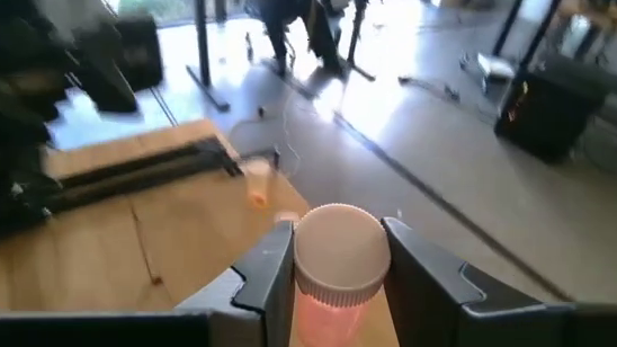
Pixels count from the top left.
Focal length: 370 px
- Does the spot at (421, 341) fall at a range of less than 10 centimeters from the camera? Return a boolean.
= True
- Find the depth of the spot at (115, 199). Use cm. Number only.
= 65.0
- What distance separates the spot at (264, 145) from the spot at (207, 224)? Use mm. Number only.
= 1824
